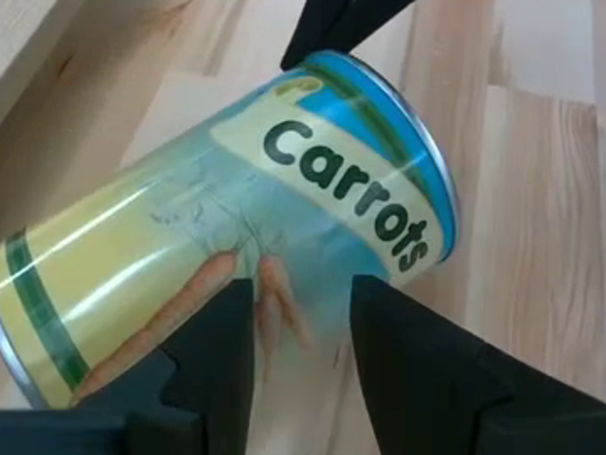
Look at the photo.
The estimated depth of the surface at [573, 59] from the camera is 25 cm.
Between the surface at [558, 353] and the surface at [29, 336], the more distant from the lens is the surface at [558, 353].
The surface at [54, 354] lies at roughly 10 cm from the camera.
The z-distance from the camera to the surface at [243, 267] is 11 cm.
